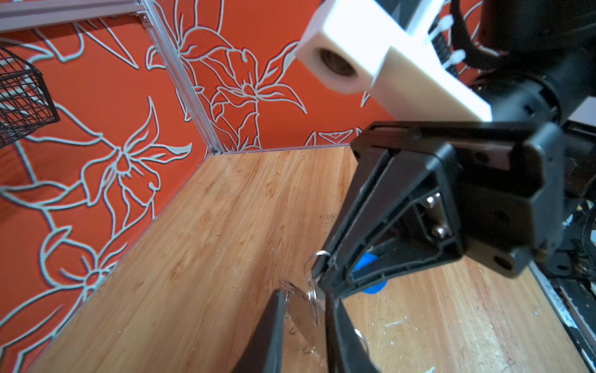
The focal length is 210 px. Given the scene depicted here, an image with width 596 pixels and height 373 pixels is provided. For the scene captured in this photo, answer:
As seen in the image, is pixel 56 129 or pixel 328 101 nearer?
pixel 56 129

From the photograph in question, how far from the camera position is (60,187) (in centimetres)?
38.3

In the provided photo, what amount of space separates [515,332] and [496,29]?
0.990ft

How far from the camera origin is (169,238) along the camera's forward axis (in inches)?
18.10

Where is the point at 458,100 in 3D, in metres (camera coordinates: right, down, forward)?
(0.069, -0.032, 0.092)

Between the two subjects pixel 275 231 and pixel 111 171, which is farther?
pixel 111 171

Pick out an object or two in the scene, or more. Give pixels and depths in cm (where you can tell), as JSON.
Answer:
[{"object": "keyring", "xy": [301, 309]}, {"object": "blue tag", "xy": [371, 288], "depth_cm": 12.5}]

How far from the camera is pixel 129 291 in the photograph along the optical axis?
0.383m

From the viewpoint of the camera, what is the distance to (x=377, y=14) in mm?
74

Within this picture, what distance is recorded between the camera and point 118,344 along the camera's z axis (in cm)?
31.9

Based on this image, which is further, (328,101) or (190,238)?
(328,101)

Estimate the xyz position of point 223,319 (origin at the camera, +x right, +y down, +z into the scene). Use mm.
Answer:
(-119, 197, 314)

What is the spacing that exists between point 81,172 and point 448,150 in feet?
1.953

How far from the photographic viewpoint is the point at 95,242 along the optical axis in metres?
0.430

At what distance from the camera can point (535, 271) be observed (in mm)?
275

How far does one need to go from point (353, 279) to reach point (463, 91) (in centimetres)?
9.8

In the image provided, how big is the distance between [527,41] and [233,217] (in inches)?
18.67

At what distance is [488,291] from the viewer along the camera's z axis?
0.271 meters
